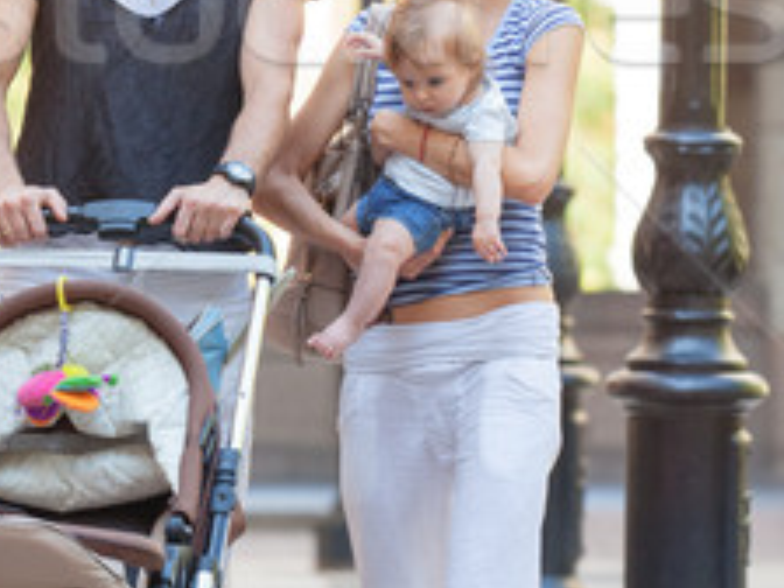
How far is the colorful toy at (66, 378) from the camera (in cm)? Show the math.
Opposite edges: (65, 282), (19, 411)
Real size: about 20.3 cm
Size in the image = sqrt((65 - 19)^2 + (411 - 282)^2) = 137 px
Focal length: about 6620 px
Depth = focal length * real size / size in the image = 6620 * 20.3 / 137 = 980.9 cm
